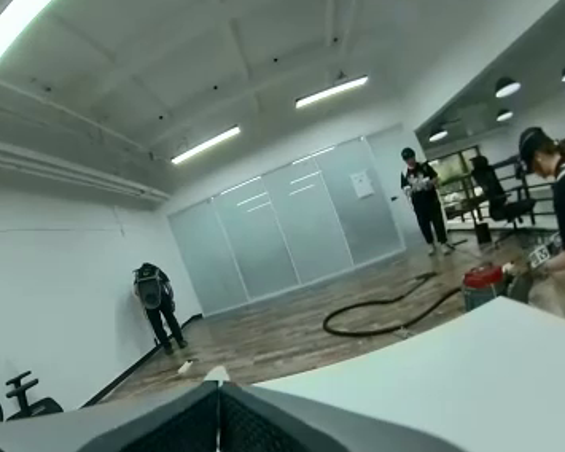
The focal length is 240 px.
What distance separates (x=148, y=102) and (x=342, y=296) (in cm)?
395.9

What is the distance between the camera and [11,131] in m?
1.694

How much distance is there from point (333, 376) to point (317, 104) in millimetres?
5043

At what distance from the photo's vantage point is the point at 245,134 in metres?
4.712

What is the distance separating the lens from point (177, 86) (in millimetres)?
3168

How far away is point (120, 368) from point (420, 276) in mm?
3890

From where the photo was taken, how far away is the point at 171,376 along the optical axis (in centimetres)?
204.1

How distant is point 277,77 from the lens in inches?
142.06

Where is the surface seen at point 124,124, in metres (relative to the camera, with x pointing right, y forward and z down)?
(-2.399, 3.252, -1.733)

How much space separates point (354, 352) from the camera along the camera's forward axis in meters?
1.723

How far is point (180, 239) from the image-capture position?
4673mm

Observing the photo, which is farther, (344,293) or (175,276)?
(175,276)

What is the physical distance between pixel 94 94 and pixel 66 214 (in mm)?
1618

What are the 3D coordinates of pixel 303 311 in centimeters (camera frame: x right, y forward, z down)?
(30.2, 309.2, 110.8)

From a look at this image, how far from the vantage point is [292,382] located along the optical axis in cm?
43.3

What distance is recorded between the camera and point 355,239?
4560mm

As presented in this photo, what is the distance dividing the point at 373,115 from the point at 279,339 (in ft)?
14.429

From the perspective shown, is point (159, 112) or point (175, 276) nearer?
point (159, 112)

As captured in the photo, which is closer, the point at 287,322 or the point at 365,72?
the point at 287,322

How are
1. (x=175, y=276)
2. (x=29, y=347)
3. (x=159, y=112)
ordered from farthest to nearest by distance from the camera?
(x=175, y=276), (x=159, y=112), (x=29, y=347)

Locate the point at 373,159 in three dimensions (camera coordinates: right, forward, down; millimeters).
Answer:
(1718, 4625, -1251)

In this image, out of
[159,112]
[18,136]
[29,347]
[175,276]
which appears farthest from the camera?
[175,276]

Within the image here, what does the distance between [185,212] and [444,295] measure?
4.466 metres
